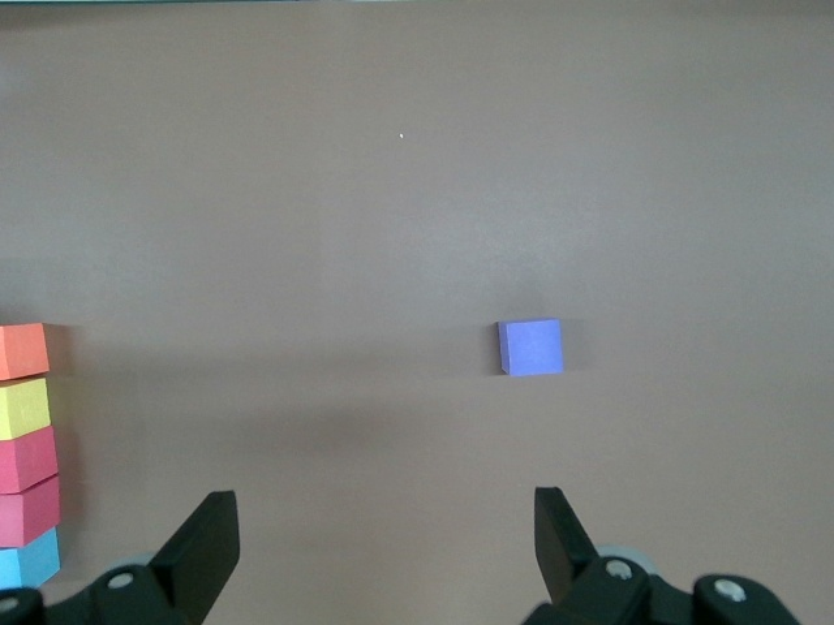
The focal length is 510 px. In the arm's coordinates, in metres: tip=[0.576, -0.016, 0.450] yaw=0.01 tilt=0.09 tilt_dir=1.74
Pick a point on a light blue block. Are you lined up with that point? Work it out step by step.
Light blue block: at (531, 341)
Where the gripper would land: (413, 351)
Error right in the image ≈ 0.132 m
Error up in the image ≈ 0.015 m
Image right, in the arm's axes = (cos(yaw), sin(yaw)) = (cos(0.01), sin(0.01)) = (1.000, 0.010)
Image up, in the arm's axes = (-sin(yaw), cos(yaw)) = (-0.010, 1.000)
Move = error right · image right + error up · image up = 0.132 · (1.000, 0.010) + 0.015 · (-0.010, 1.000) = (0.132, 0.016) m
Target = tip + move = (0.576, -0.016) + (0.132, 0.016) = (0.708, 0.000) m
Length of the move = √(0.132² + 0.016²) = 0.133 m
Lined up (within 0.02 m)? 0.133 ≥ 0.02, so no
